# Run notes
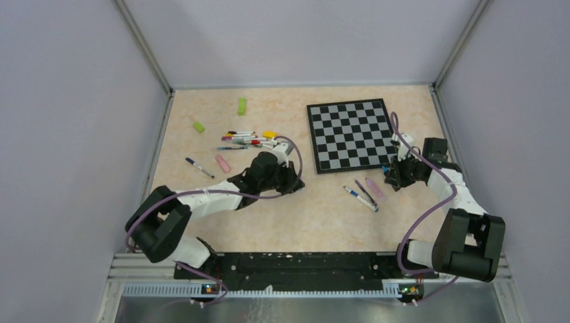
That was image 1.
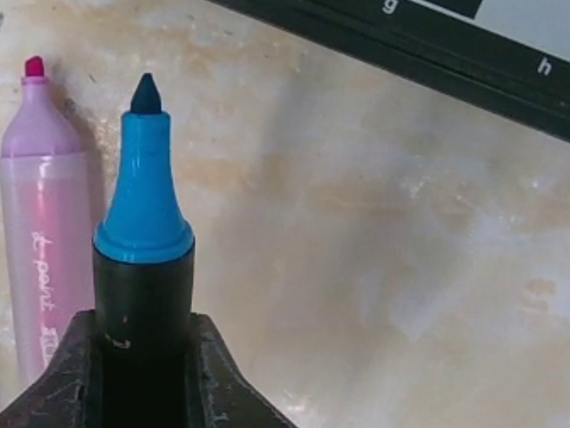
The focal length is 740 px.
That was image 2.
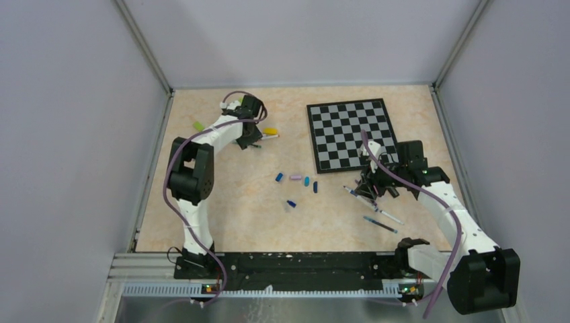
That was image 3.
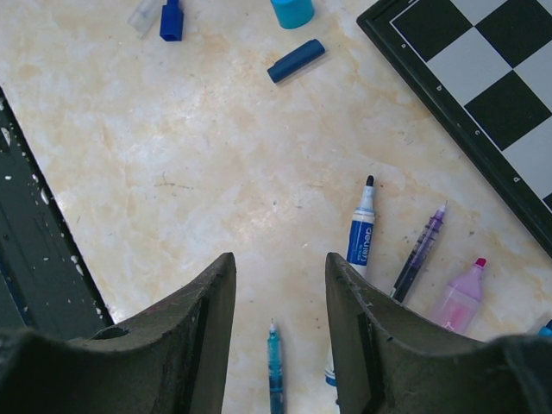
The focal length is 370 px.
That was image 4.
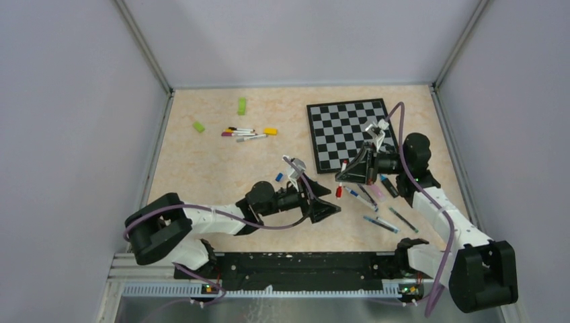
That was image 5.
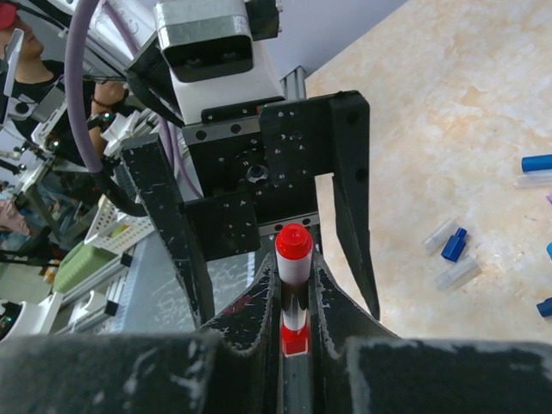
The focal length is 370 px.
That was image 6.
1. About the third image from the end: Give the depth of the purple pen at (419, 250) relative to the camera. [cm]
23.6 centimetres
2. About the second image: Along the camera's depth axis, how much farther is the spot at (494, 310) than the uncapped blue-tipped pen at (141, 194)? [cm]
8.7 centimetres
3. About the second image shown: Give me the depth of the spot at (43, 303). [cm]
18.5 centimetres
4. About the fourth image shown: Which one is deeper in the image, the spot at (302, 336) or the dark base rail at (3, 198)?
the dark base rail at (3, 198)
